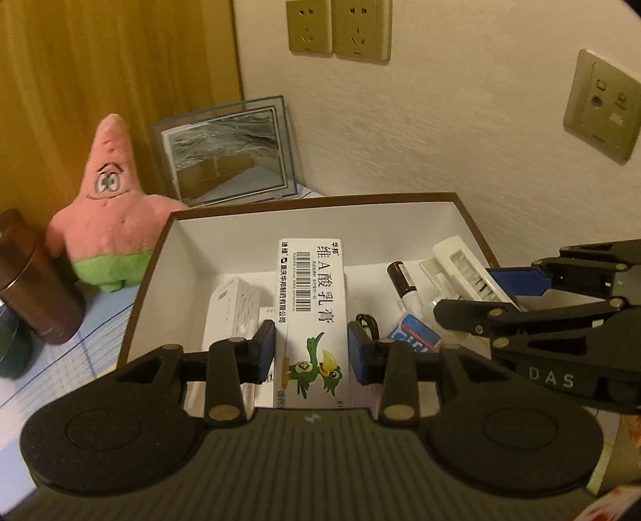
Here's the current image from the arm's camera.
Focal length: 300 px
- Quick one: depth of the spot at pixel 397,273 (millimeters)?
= 361
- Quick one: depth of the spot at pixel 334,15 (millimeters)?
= 289
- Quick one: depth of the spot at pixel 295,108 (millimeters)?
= 445
